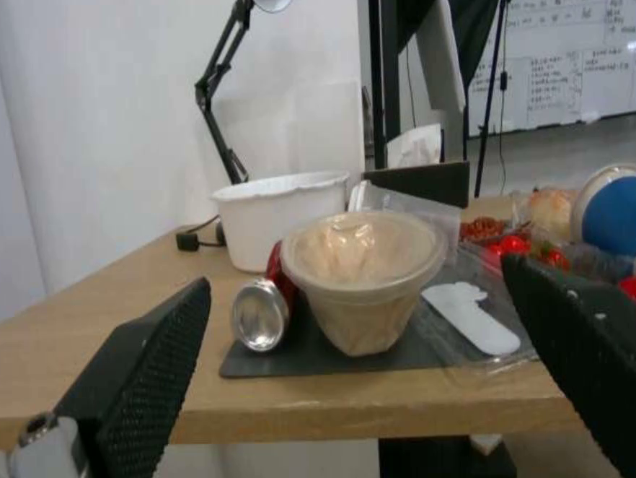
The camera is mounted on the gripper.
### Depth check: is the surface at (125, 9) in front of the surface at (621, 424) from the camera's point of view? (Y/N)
N.

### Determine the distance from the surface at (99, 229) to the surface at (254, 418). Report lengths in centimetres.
87.3

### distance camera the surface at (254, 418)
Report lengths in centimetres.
25.2

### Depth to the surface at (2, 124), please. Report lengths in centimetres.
83.5

